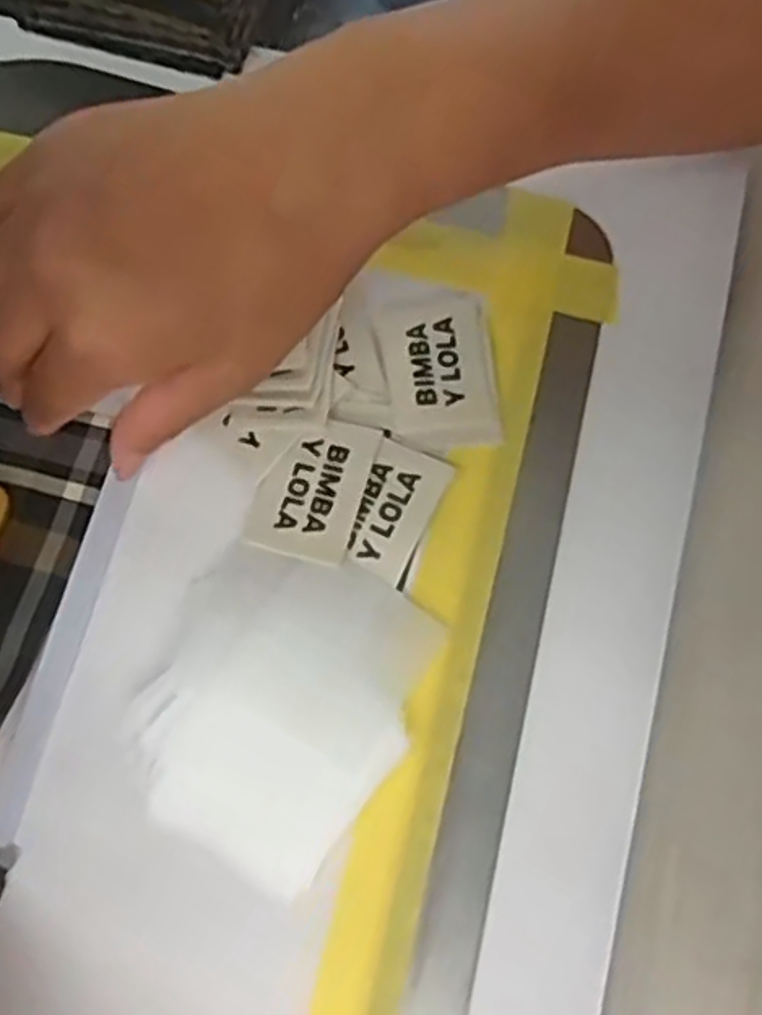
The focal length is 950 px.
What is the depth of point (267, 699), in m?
0.287
